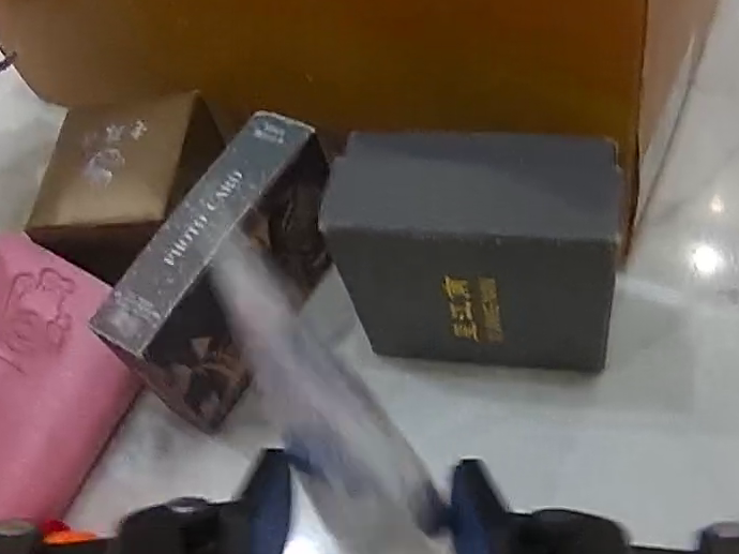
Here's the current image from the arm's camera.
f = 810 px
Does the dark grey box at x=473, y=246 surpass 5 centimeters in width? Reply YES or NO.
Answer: YES
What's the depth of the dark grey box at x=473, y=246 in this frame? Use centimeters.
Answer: I'd say 19 centimeters.
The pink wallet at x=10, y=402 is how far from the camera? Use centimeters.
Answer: Maybe 24 centimeters.
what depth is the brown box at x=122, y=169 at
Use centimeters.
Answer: 26 centimeters, roughly.
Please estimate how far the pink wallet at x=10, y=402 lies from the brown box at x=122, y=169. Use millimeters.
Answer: ~87 millimeters
